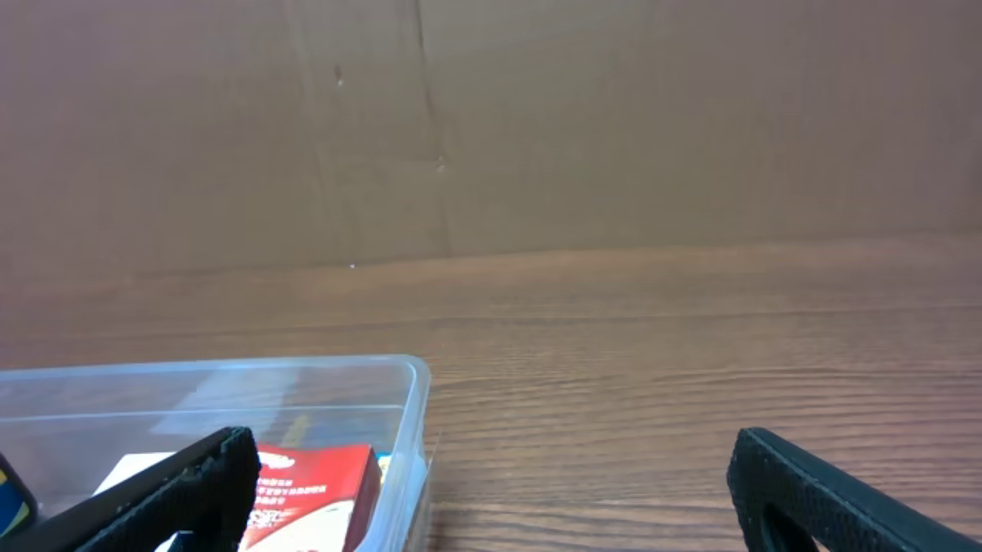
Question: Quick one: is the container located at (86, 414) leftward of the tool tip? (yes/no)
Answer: Yes

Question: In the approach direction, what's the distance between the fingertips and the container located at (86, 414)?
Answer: Approx. 170 millimetres

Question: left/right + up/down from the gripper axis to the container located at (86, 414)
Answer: Left: 251 millimetres, down: 137 millimetres

